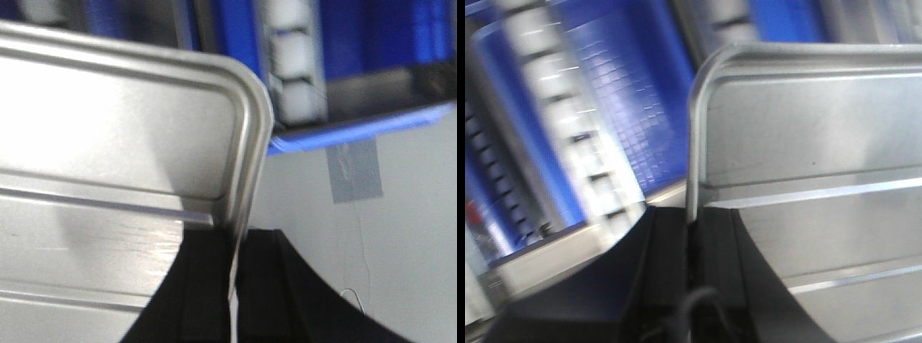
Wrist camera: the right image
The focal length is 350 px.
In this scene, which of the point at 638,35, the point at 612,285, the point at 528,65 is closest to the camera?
the point at 612,285

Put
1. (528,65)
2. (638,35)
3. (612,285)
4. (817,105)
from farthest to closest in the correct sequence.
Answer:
(638,35) → (528,65) → (817,105) → (612,285)

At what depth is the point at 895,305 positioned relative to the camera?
0.18m

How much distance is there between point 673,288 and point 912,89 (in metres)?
0.14

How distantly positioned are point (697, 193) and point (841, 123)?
68mm

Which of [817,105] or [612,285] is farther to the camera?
[817,105]

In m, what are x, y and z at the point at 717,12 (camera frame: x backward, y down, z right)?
(-0.279, -0.113, 0.026)

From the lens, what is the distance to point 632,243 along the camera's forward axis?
0.09 metres

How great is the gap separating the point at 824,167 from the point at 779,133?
0.092 feet

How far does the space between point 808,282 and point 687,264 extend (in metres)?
0.10

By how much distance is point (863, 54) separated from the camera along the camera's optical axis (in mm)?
132

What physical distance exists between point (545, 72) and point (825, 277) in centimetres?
22.8

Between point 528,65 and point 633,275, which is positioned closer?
point 633,275

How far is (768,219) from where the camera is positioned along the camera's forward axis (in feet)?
0.50

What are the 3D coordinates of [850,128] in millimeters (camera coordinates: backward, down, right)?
(-147, -11, 69)

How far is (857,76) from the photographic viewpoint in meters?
0.14

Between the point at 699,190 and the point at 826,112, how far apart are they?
2.39 inches

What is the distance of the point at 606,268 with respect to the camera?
0.08 m

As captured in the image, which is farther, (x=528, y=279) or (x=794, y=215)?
(x=528, y=279)

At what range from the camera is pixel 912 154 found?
0.16 meters

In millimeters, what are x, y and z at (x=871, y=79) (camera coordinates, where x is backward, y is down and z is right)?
(-144, -31, 75)

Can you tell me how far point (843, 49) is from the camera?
0.13 meters

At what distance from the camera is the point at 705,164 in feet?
0.44
